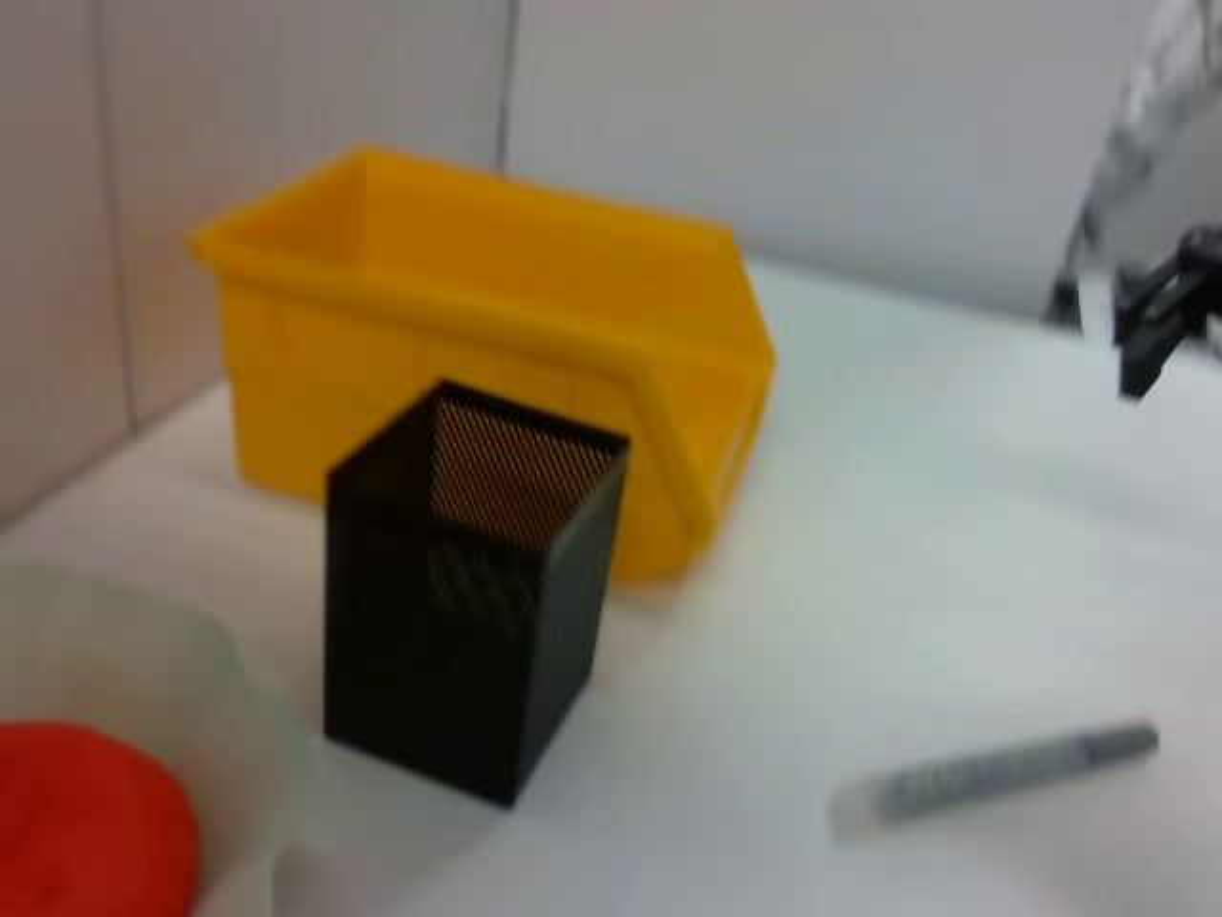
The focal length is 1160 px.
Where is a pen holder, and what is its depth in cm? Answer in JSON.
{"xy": [434, 520], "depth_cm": 32.3}
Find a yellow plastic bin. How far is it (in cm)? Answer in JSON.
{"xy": [358, 316], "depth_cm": 43.6}
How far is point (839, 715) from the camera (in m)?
0.43
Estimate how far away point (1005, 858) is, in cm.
38.1
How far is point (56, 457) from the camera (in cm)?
48.8
